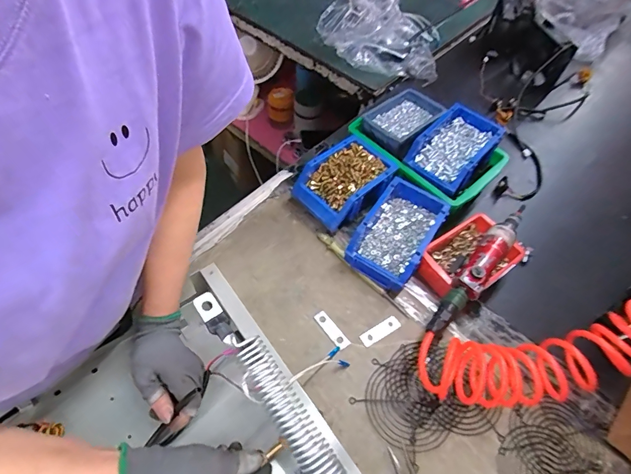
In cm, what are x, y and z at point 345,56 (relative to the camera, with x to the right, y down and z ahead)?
(7.0, -42.0, 91.7)

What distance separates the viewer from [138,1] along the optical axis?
8.97 inches

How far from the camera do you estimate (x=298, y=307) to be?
0.586 metres

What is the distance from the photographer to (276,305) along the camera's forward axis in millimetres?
583

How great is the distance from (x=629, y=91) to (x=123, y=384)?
51.86 inches

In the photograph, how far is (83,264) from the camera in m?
0.276

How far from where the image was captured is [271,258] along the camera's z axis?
24.74 inches

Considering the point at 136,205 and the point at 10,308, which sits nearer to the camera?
the point at 10,308

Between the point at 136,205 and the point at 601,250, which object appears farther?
the point at 601,250

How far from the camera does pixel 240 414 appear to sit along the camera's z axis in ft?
1.573

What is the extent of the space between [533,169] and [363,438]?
0.620 metres

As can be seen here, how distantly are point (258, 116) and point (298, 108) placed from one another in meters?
0.167

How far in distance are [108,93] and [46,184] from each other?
0.066 m

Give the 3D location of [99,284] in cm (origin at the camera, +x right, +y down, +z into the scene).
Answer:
(-16.9, 3.7, 30.5)

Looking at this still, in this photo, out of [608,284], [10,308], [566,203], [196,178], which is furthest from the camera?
[566,203]

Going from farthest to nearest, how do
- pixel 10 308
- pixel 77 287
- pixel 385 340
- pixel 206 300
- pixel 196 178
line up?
pixel 385 340, pixel 196 178, pixel 206 300, pixel 77 287, pixel 10 308

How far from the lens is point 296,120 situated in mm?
1278

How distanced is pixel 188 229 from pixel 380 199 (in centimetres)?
31.4

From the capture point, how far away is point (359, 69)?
3.046ft

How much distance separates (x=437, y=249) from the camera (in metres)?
0.642

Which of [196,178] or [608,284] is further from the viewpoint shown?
[608,284]

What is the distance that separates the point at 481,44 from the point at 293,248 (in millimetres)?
793

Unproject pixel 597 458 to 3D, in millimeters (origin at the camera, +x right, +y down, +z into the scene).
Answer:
(358, 281, 508)
